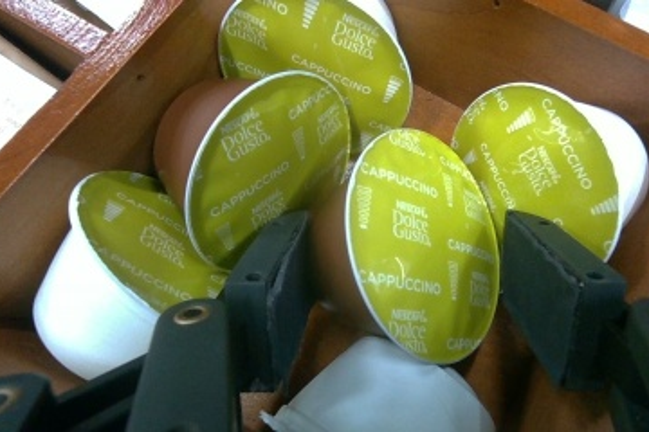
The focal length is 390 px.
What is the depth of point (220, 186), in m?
0.082
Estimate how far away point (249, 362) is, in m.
0.065
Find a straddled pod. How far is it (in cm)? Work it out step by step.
Location: (420, 243)
Edges: (339, 189), (495, 306)
Span in pixels = sqrt((495 - 339)**2 + (306 - 189)**2) = 195 px
Physical span ~ 4.3 cm
Depth = focal length * physical span / span in pixels = 390 * 4.3 / 195 = 8.6 cm
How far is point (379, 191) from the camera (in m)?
0.078
